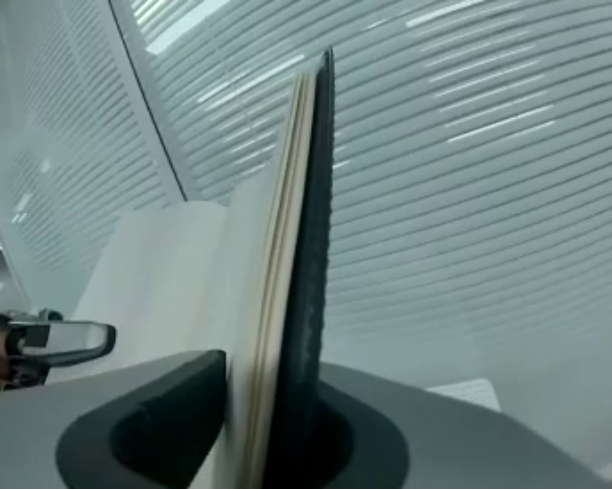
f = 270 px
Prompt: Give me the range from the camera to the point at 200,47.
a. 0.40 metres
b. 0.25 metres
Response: a.

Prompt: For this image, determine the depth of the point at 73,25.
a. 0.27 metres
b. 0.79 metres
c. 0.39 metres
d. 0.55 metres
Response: c.

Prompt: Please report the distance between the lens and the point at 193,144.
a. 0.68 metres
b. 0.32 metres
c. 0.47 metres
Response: c.

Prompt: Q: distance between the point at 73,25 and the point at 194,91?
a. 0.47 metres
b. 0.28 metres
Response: a.

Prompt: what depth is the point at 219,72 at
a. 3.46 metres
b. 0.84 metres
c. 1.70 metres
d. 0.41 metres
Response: d.

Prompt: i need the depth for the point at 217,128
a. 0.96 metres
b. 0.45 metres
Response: b.

